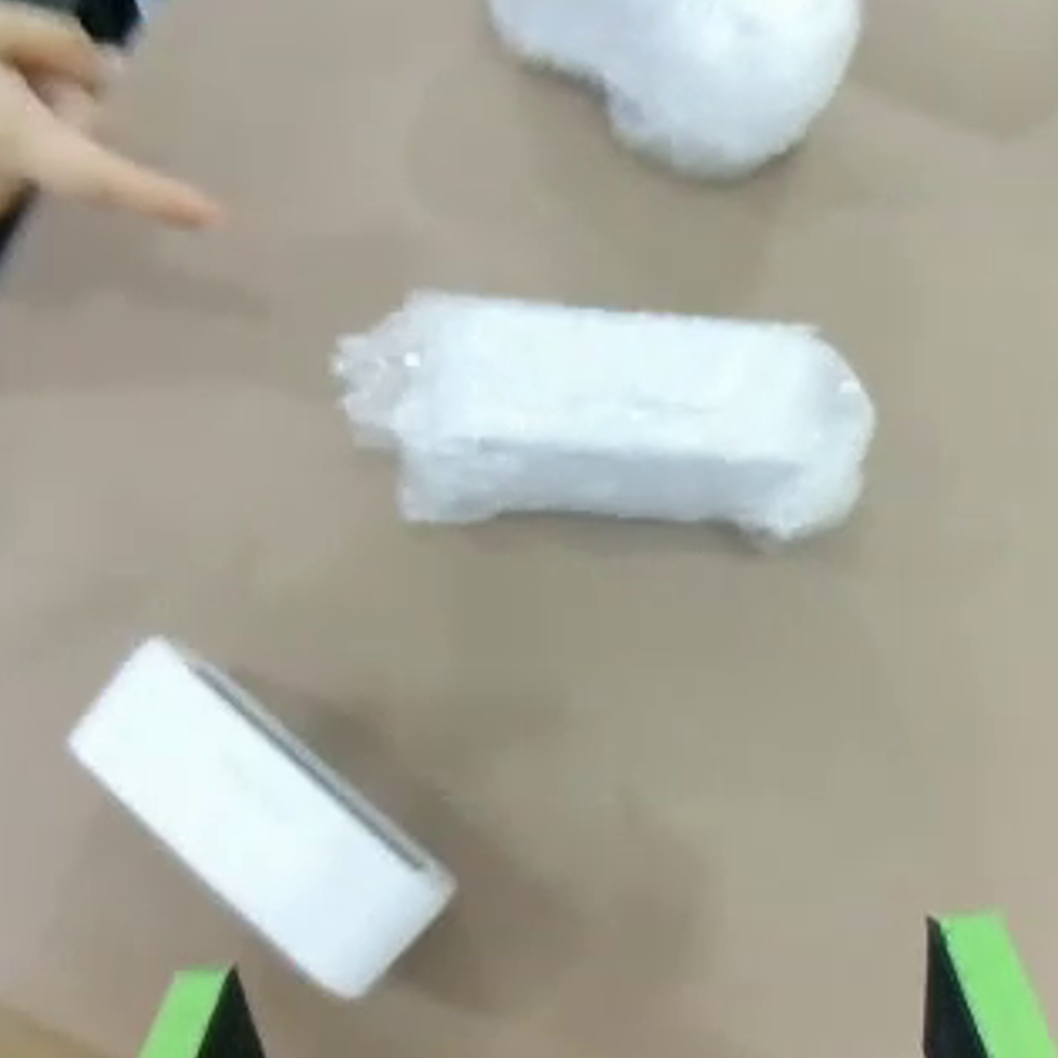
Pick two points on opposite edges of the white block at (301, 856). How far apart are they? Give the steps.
Physical size: about 13.3 cm
Opposite edges: (109, 686), (406, 949)
Apparent size = sqrt((406 - 109)^2 + (949 - 686)^2) = 397 px
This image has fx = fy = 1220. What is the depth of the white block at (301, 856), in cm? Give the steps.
Distance = focal length * physical size / apparent size = 1220 * 13.3 / 397 = 40.9 cm
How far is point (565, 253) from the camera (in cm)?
48.8
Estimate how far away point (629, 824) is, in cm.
45.6
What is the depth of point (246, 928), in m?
0.449
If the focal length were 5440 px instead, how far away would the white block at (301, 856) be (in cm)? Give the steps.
Distance = focal length * physical size / apparent size = 5440 * 13.3 / 397 = 182.2 cm
